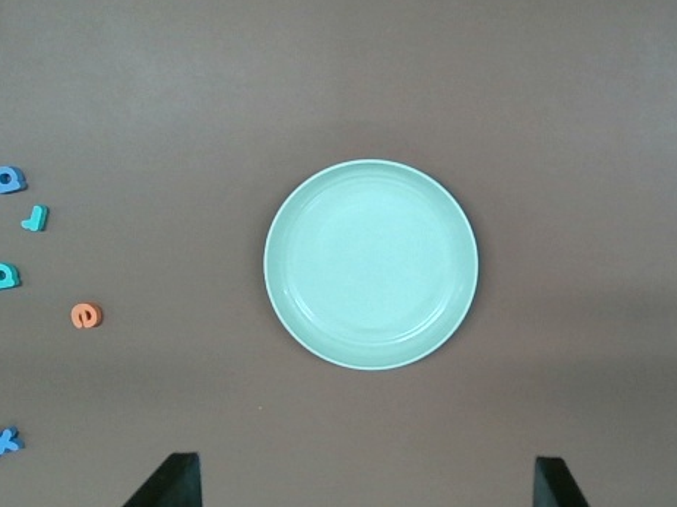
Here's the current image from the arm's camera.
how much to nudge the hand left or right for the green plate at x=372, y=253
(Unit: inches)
0.9 in left
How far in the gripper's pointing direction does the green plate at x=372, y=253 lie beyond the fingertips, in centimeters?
~38.7 cm
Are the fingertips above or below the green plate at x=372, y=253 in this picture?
below
